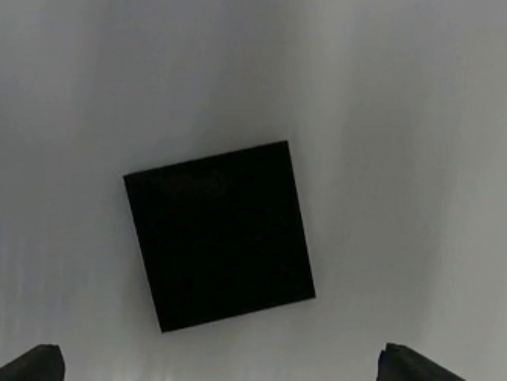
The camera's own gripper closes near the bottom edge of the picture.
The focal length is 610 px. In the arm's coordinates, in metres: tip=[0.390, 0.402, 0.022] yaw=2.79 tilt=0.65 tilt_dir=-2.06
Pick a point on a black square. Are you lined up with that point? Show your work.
Black square: pixel (220, 223)
Going straight down, the gripper lands at: (207, 321)
Gap right in the picture ≈ 0.004 m
Gap up in the picture ≈ 0.030 m
Picture right, in the arm's axes = (cos(yaw), sin(yaw)) = (cos(2.79), sin(2.79)) = (-0.939, 0.344)
Picture up, in the arm's axes = (-sin(yaw), cos(yaw)) = (-0.344, -0.939)
Move = gap right × picture right + gap up × picture up = 0.004 × (-0.939, 0.344) + 0.030 × (-0.344, -0.939) = (-0.014, -0.027) m
Target = tip + move = (0.390, 0.402) + (-0.014, -0.027) = (0.376, 0.375) m
Length of the move = √((-0.014)² + (-0.027)²) = 0.030 m
Lined up (within 0.02 m)? 0.030 ≥ 0.02, so no
